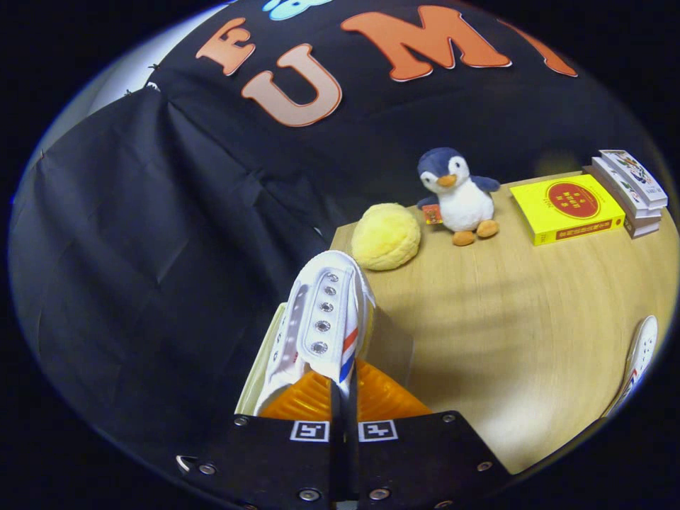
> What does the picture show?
A gripper holds a white shoe near a wooden table with a penguin toy, a yellow plush, a yellow book and other items, against a black cloth backdrop with large letters.
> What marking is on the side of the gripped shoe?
Red and blue stripes
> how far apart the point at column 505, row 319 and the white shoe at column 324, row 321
32.9 cm
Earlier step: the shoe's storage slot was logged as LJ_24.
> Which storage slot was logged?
The logged storage slot was LJ_24.
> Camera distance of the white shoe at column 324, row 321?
13.7 cm
